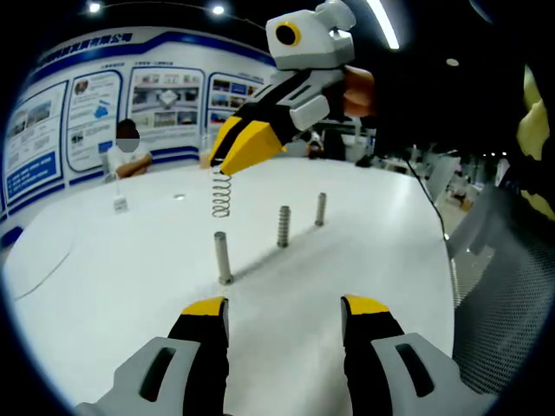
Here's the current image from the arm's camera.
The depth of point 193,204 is 39.4 centimetres.
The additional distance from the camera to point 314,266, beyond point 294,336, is 9.1 centimetres.
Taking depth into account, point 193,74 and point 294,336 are 251.9 centimetres apart.
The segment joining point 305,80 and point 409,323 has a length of 26.1 centimetres.
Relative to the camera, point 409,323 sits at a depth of 12.5 centimetres.
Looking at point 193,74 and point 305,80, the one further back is point 193,74.
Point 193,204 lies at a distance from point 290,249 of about 26.7 centimetres.
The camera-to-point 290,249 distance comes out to 25.4 centimetres.
